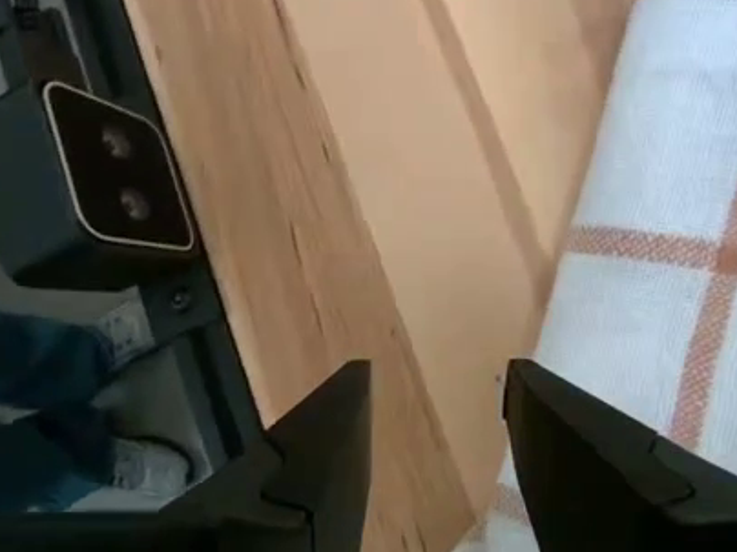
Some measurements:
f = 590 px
The spot at (593, 66) and the spot at (349, 529): which one is nearer to the camera?
the spot at (349, 529)
is the spot at (170, 62) behind the spot at (394, 441) depth-wise
Reply YES or NO.
YES
How far off is the spot at (644, 115) from whoever took this picture?
156 millimeters
How far into the scene is the spot at (663, 64), counting from the camera?
156 millimeters
Find the distance between the spot at (66, 272) and the camera.
144 millimeters
